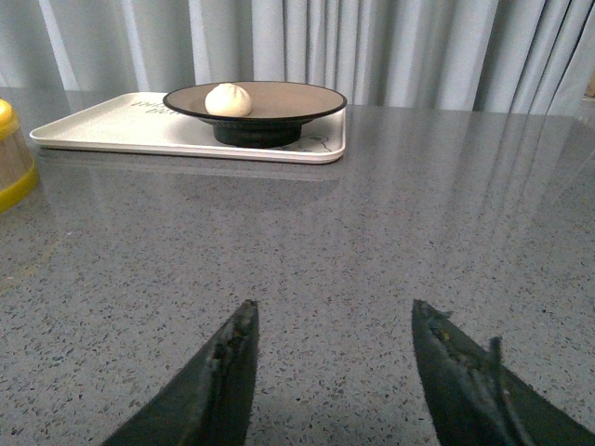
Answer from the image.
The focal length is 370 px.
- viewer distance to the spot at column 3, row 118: 30.7 centimetres
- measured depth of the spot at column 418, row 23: 59.5 centimetres
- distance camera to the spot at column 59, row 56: 69.0 centimetres
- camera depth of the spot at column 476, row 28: 59.4 centimetres
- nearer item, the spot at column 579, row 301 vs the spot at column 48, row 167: the spot at column 579, row 301
